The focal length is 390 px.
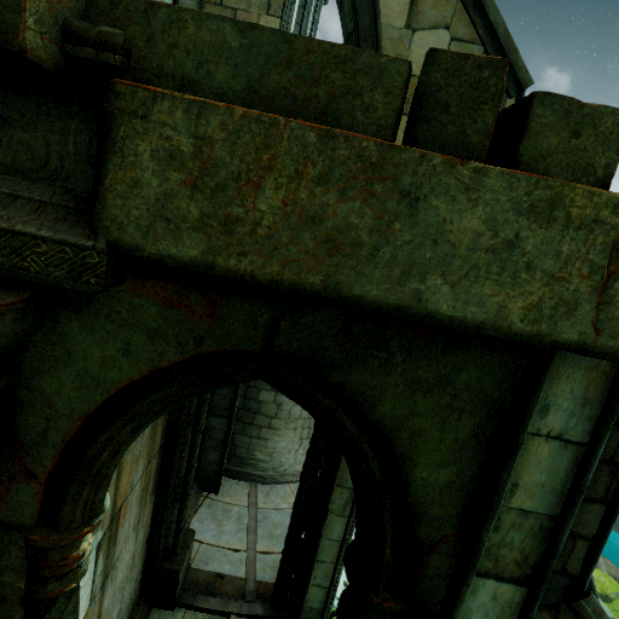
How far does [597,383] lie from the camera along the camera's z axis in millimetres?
2108

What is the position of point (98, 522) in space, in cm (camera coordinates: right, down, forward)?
(-141, 143, 253)

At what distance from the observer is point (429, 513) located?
2.32m

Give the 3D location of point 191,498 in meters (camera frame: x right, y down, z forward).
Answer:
(-3.07, 4.91, 9.90)

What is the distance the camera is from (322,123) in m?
1.83

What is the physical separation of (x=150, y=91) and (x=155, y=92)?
0.07 feet

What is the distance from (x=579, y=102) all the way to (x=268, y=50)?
1409mm

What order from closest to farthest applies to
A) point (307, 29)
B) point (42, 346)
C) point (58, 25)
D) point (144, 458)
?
point (58, 25) < point (42, 346) < point (144, 458) < point (307, 29)

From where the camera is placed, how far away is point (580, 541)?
2.36 m

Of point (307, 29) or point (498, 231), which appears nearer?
point (498, 231)

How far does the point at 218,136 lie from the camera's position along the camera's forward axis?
1.73 metres

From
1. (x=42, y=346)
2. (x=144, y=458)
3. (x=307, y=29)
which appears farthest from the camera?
(x=307, y=29)

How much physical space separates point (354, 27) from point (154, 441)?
6.72 m

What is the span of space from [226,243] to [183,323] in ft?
1.79

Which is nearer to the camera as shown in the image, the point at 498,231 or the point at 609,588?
the point at 498,231

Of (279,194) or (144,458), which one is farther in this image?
(144,458)

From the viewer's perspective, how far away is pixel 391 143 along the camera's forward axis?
1760 millimetres

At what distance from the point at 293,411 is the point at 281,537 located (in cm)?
324

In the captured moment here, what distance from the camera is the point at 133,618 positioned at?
665 centimetres

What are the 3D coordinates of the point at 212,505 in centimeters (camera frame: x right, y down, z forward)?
(-258, 517, 1005)

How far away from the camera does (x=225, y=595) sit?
25.3 ft

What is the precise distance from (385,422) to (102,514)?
2002 millimetres

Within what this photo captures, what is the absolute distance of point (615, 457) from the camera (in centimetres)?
226
